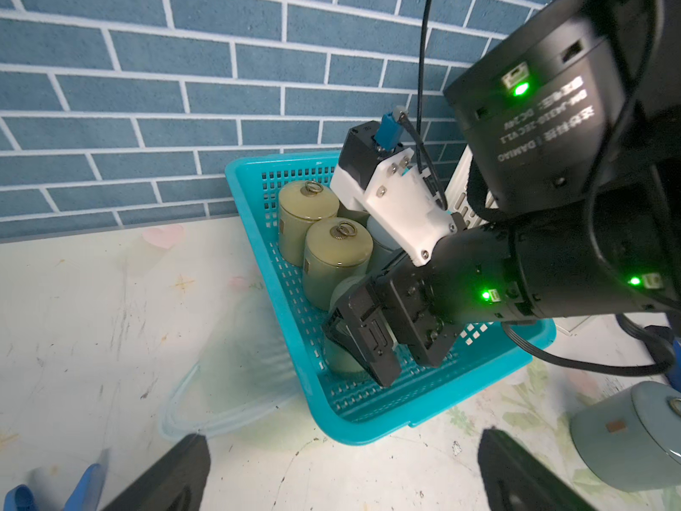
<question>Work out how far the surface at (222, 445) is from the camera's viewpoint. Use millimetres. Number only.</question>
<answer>258</answer>
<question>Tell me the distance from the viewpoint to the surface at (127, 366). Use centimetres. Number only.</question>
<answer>29.2</answer>
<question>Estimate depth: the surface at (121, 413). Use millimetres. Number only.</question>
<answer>263</answer>
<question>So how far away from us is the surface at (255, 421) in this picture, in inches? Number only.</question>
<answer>10.8</answer>
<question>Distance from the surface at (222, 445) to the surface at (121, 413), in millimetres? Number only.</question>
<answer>100</answer>
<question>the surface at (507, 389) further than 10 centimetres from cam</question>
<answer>yes</answer>
